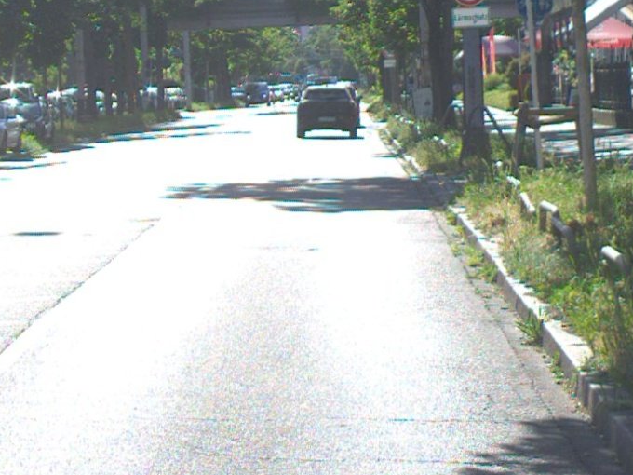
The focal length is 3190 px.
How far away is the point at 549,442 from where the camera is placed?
14.0 m

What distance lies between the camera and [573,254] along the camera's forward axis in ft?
74.3

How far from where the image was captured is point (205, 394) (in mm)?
15816

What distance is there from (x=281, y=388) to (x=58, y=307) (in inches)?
225

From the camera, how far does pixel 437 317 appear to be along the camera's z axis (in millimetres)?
20534

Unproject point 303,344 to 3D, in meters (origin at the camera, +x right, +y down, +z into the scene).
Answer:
(-0.08, 0.61, 18.60)

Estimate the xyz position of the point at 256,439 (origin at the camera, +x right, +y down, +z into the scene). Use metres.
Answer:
(-0.27, 0.88, 14.08)

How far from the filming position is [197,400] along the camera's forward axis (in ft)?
50.8

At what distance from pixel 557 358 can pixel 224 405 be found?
3093 millimetres

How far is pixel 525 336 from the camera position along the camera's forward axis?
62.4 ft

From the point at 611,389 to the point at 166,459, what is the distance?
9.43 feet

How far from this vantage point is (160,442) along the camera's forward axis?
13.8 metres

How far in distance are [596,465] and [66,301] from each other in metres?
9.37

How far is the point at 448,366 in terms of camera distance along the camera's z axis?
1721 cm

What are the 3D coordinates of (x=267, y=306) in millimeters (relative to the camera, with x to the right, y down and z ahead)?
(-326, 459, 21318)

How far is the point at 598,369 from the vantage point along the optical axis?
16.5 metres
